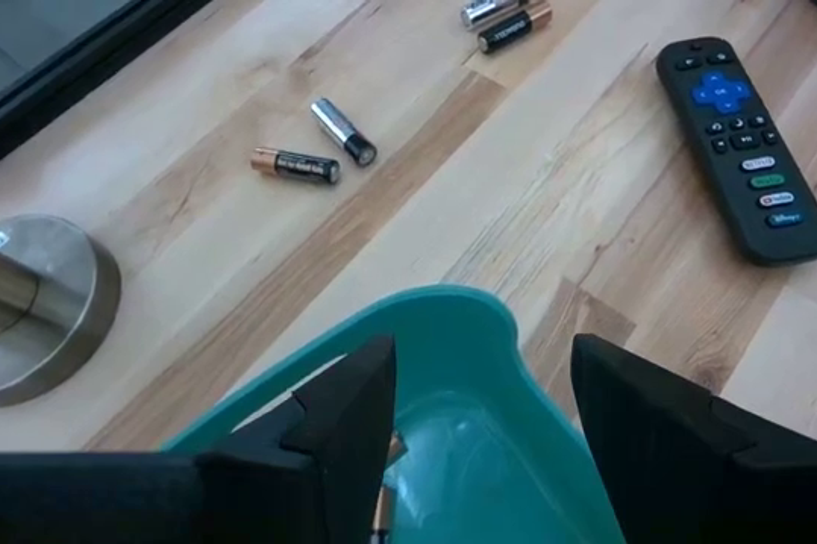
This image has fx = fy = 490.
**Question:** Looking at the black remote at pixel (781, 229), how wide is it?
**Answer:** 0.040 m.

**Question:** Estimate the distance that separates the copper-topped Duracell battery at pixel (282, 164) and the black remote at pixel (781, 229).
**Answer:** 0.250 m.

